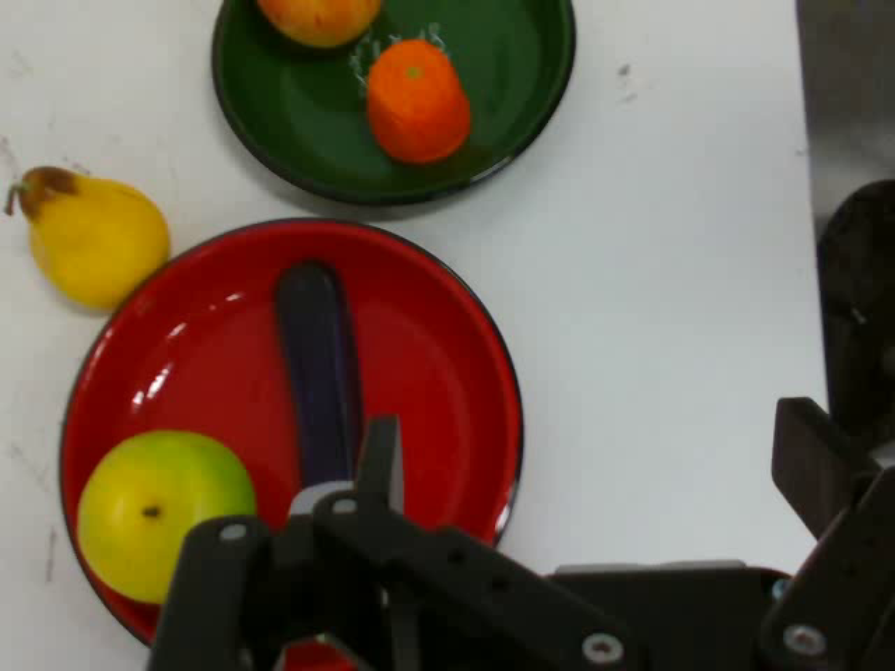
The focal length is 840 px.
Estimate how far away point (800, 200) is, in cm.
48.7
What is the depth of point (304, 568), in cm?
13.2
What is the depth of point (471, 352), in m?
0.45
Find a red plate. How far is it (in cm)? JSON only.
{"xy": [420, 362], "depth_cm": 46.7}
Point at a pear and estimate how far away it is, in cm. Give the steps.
Position in the image: (91, 238)
Edges: (39, 268), (129, 186)
Span in pixels = √((129 − 39)² + (268 − 186)²) = 122 px
Real span ≈ 6.7 cm
Distance = focal length × real span / span in pixels = 840 × 6.7 / 122 = 46.1 cm
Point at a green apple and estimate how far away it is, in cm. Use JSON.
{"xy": [161, 509], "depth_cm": 39.3}
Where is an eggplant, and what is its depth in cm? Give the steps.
Position in the image: (318, 372)
Edges: (286, 378), (358, 367)
Span in pixels = √((358 − 286)² + (378 − 367)²) = 73 px
Real span ≈ 3.8 cm
Distance = focal length × real span / span in pixels = 840 × 3.8 / 73 = 43.7 cm
